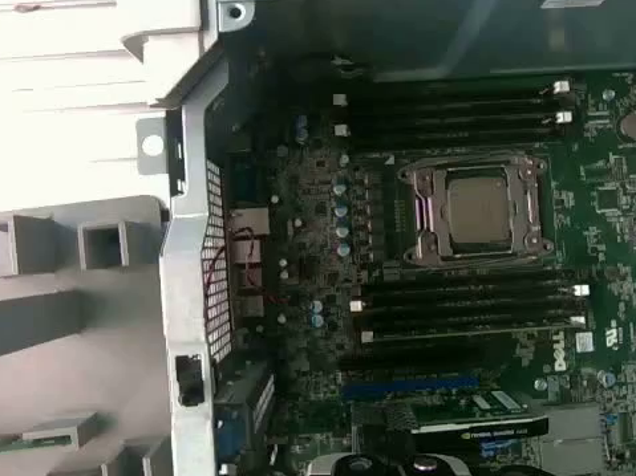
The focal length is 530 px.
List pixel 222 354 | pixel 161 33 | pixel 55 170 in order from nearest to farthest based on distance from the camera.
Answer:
1. pixel 161 33
2. pixel 222 354
3. pixel 55 170

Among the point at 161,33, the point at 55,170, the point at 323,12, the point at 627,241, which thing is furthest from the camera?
the point at 55,170

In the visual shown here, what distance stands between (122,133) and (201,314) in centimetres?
22.5

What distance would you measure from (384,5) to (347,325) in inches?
7.89

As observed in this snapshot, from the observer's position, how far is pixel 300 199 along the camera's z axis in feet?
1.17

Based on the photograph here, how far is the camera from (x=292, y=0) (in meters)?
0.21

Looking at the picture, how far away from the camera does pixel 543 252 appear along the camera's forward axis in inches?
13.76

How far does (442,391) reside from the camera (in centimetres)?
33.3

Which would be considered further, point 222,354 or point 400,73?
point 400,73

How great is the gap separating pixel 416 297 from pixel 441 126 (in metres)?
0.12

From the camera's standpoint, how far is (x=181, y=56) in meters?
0.21

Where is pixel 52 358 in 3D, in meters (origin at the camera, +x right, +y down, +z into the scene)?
(-0.183, 0.083, 0.374)

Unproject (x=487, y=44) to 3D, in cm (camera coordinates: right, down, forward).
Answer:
(9.9, -11.3, 29.9)

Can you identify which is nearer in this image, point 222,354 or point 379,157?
point 222,354

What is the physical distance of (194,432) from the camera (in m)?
0.21

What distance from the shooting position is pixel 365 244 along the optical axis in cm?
35.5

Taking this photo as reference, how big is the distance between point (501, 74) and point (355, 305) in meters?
0.18

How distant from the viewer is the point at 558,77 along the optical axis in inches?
13.78

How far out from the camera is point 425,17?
0.27m

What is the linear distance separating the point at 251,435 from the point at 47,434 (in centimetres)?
17.5

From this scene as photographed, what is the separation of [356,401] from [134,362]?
6.12 inches

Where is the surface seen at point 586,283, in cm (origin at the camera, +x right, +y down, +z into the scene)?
(18.2, 3.1, 34.5)
